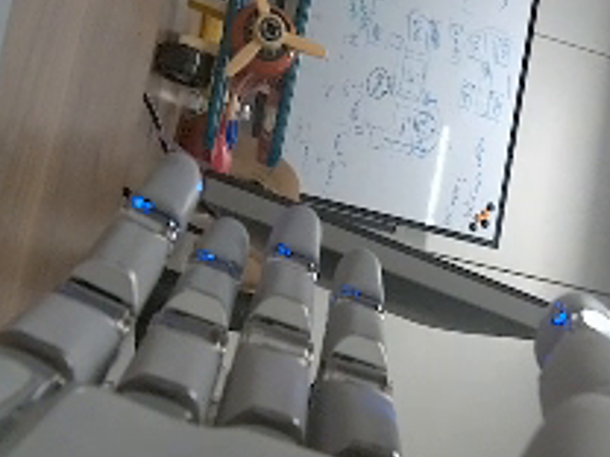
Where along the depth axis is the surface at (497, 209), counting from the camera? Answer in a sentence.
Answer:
Looking through the camera, the surface at (497, 209) is about 2.10 m away.
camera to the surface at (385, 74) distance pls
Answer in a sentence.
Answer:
From the viewpoint of this photo, the surface at (385, 74) is 2.08 m away.
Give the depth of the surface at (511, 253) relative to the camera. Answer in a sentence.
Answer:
The camera is separated from the surface at (511, 253) by 2.27 m.
